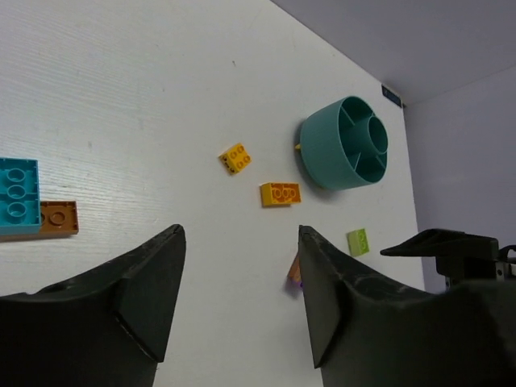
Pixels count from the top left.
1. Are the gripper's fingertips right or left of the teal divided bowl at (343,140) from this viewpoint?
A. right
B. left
B
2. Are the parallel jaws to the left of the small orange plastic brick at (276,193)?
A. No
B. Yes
B
